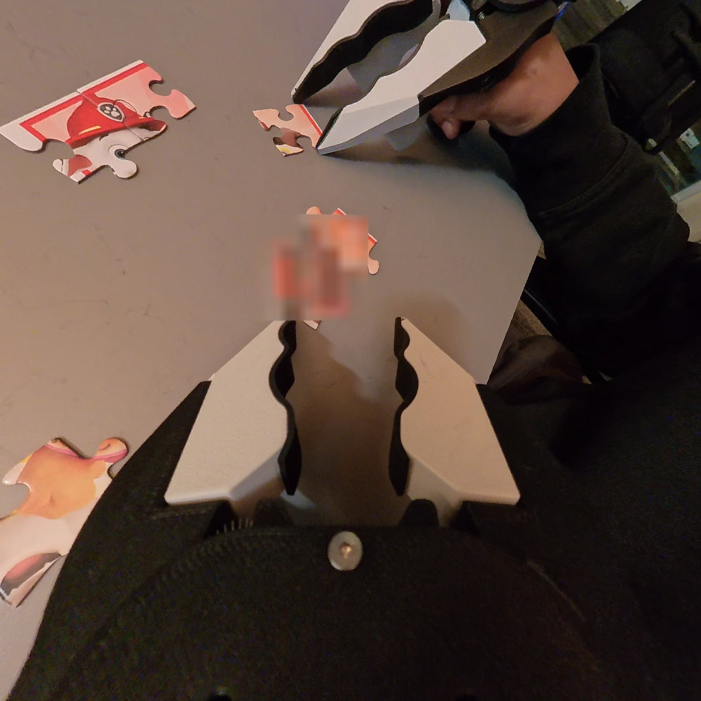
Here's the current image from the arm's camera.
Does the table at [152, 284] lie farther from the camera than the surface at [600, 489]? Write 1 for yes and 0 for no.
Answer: 0
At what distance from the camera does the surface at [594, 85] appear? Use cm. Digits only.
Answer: 20.4
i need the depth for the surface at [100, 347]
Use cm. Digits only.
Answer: 11.7
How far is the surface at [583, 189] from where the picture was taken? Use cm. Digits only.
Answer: 24.1
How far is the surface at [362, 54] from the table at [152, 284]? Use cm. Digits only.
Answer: 18.6
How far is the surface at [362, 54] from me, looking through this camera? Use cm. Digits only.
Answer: 18.0
